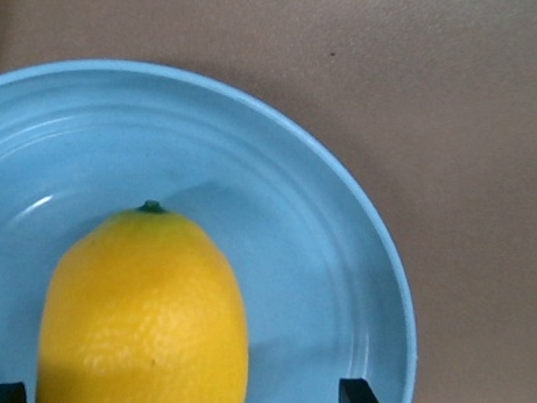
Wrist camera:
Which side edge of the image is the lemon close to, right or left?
left
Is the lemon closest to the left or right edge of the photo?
left
